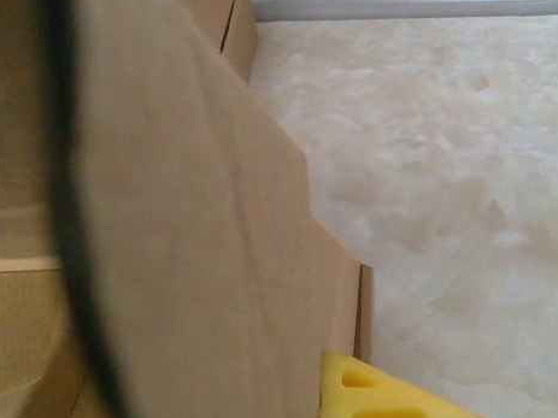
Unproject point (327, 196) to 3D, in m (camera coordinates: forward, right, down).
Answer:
(0.290, 0.030, -0.007)

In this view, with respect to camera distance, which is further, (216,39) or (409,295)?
(216,39)

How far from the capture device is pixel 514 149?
0.284m

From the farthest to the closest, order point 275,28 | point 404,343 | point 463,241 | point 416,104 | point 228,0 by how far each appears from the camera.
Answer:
point 275,28, point 228,0, point 416,104, point 463,241, point 404,343

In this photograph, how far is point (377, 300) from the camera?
242mm

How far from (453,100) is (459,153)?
5.0 centimetres

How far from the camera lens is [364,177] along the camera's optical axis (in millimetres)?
293

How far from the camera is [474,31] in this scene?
1.185ft

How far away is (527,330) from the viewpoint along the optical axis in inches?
8.58

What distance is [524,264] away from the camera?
238mm

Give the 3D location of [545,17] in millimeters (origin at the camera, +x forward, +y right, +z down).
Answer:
(356, 209, -150)

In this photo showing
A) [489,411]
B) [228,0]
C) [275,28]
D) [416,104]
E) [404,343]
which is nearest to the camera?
[489,411]

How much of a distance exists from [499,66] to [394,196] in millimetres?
141

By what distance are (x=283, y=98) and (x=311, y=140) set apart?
0.169ft

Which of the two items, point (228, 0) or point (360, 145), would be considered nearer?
point (360, 145)

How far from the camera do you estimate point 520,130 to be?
0.292 metres

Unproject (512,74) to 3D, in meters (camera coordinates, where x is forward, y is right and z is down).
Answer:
(0.324, 0.165, -0.096)

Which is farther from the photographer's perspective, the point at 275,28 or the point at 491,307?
the point at 275,28

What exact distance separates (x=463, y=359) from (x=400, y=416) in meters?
0.166

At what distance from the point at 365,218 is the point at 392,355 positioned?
0.270 ft

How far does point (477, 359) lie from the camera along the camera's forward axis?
0.215 meters

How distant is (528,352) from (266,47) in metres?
0.302

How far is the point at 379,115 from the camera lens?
12.77 inches
